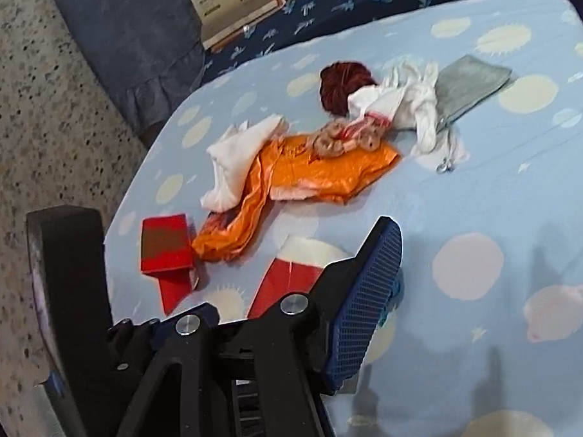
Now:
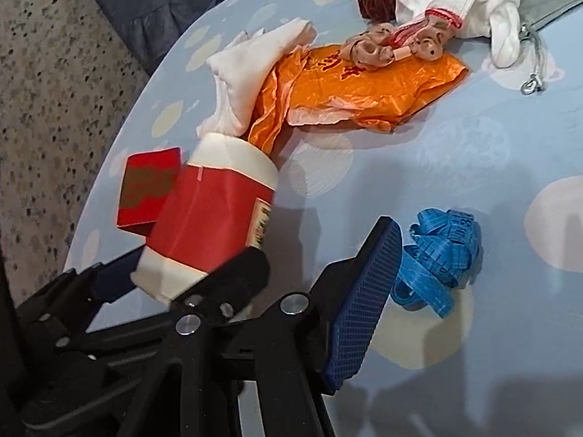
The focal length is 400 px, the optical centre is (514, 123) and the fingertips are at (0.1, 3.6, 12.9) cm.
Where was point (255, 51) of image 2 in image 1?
[243, 142]
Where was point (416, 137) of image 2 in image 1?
[362, 207]
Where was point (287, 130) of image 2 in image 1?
[270, 203]
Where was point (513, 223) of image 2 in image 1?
[425, 268]
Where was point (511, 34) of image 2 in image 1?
[430, 127]
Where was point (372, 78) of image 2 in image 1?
[329, 164]
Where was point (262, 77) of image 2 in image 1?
[249, 163]
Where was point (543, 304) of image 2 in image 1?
[443, 323]
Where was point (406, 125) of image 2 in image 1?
[355, 198]
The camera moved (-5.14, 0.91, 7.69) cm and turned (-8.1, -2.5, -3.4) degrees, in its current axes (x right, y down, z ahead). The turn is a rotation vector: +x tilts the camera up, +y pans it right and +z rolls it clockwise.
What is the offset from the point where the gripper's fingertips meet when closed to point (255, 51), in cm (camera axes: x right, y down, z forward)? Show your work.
Match in image 1: (243, 142)
Lens distortion: too large to triangulate
Depth by eye: about 21.8 cm
Right of the camera: about -16.9 cm
Down from the camera: about -4.7 cm
Offset = (right, down, depth) - fingertips = (-16.9, -4.7, 21.8) - (0.1, 3.6, 12.9) = (-17.0, -8.3, 8.9) cm
Is that point where the fingertips would close? no
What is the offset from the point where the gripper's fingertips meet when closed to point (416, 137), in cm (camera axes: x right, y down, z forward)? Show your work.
Match in image 1: (362, 207)
Lens distortion: too large to triangulate
Depth by eye: about 22.3 cm
Right of the camera = (x - centre x) * depth / focal length = (416 - 514) * 22.3 / 400 = -5.5 cm
Down from the camera = (y - centre y) * depth / focal length = (137 - 123) * 22.3 / 400 = 0.8 cm
Offset = (right, down, depth) - fingertips = (-5.5, 0.8, 22.3) - (0.1, 3.6, 12.9) = (-5.6, -2.8, 9.4) cm
Is that point where the fingertips would close? no
